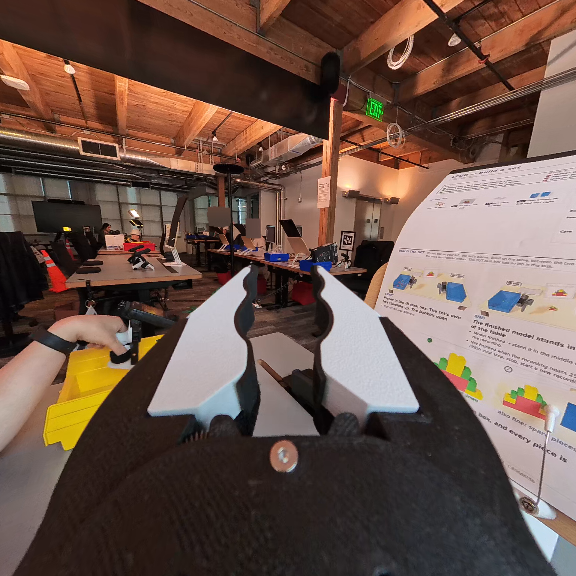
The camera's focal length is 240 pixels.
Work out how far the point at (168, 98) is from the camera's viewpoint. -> It's 4.44 meters away.
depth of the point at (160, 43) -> It's roughly 2.16 meters from the lens.
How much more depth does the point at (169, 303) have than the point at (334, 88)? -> Looks like 0.59 meters.
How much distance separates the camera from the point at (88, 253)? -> Estimated at 2.79 meters.
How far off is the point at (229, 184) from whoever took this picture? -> About 3.25 meters.
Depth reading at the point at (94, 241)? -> I'd say 4.74 meters.
